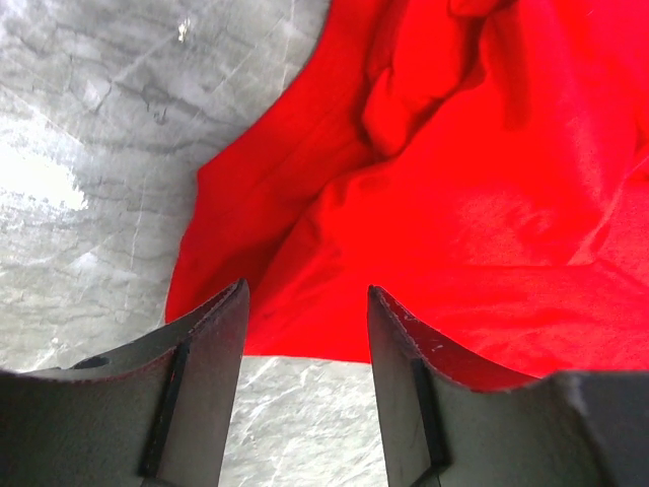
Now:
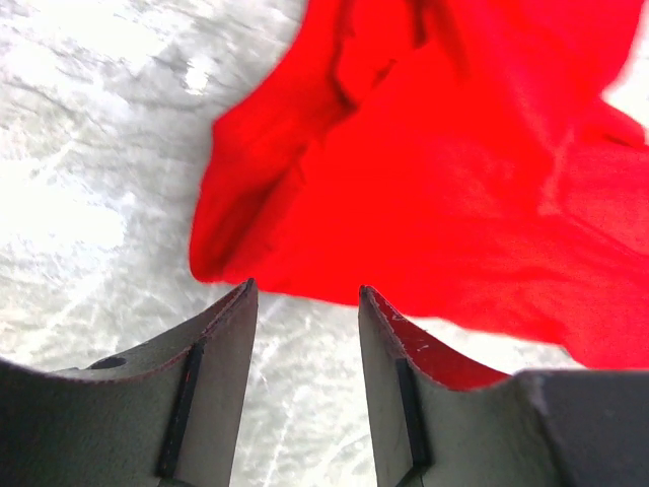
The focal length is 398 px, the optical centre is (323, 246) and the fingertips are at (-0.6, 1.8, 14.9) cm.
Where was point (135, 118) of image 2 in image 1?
[93, 163]
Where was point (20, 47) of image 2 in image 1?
out of view
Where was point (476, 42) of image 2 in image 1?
[542, 81]
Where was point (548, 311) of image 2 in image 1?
[558, 352]
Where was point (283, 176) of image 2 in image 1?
[289, 231]
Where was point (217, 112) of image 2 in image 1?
[204, 153]
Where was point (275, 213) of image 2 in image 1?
[275, 273]
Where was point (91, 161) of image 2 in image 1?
[34, 218]
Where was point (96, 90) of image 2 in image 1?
[37, 128]
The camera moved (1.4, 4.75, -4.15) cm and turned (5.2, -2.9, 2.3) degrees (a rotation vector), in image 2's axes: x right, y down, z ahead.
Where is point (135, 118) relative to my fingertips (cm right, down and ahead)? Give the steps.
Same point in image 1: (93, 163)
Lens distortion: small
With the camera's turn undone = (93, 163) rotated by (-5.2, 2.9, -2.3) degrees = (120, 210)
Disparity in y = 210 − 118 = 92 px
Pixels from centre = 210 − 246 = -36 px
Depth = (focal length × move down − pixels from centre × move ahead) / disparity = (398 × 4.75 − (-36) × (-4.15)) / 92 = (1890.5 − 149.4) / 92 = 1741.1 / 92 = 18.9 cm
Right of the camera = (x − centre x) × depth / focal length = (135 − 323) × 18.9 / 398 = -8.9 cm
Down from the camera = (y − centre y) × depth / focal length = (118 − 246) × 18.9 / 398 = -6.1 cm
Offset = (right, down, depth) − fingertips = (-8.9, -6.1, 18.9) − (-0.6, 1.8, 14.9) = (-8.3, -7.9, 4.0) cm
Would closing now pinch that exact spot? no
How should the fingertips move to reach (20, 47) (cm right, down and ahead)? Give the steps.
Same point in image 1: out of view, so can't triangulate
Depth by eye ≈ 16.3 cm
Right of the camera = (x − centre x) × depth / focal length = (20 − 323) × 16.3 / 398 = -12.4 cm
Down from the camera = (y − centre y) × depth / focal length = (47 − 246) × 16.3 / 398 = -8.2 cm
Offset = (right, down, depth) − fingertips = (-12.4, -8.2, 16.3) − (-0.6, 1.8, 14.9) = (-11.8, -10.0, 1.4) cm
Would closing now pinch that exact spot? no
